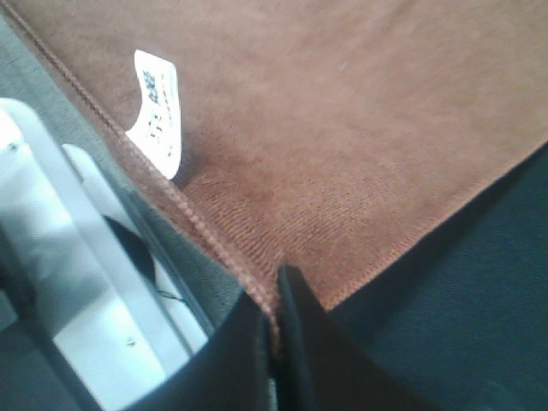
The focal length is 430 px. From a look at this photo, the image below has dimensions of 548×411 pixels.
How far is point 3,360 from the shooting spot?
28.6cm

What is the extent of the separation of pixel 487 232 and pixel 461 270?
0.112ft

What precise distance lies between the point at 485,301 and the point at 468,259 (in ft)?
0.103

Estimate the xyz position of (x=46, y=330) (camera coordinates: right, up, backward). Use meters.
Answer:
(-0.156, -0.096, -0.296)

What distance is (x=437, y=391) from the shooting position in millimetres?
294

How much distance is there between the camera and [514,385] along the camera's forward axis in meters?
0.297

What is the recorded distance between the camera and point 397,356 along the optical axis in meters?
0.299

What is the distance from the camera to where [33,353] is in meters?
0.288

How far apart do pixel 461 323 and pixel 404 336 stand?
1.65 inches

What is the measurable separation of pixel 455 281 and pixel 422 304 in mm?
30

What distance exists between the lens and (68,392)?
0.930 ft

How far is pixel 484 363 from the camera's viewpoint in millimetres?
299

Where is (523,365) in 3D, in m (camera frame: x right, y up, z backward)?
(0.173, -0.121, -0.300)

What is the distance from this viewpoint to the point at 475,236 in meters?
0.315

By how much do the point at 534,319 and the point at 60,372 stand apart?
328mm

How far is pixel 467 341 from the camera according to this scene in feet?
0.990

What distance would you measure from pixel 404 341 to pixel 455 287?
0.176ft

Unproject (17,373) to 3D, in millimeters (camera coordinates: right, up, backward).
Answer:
(-169, -121, -285)
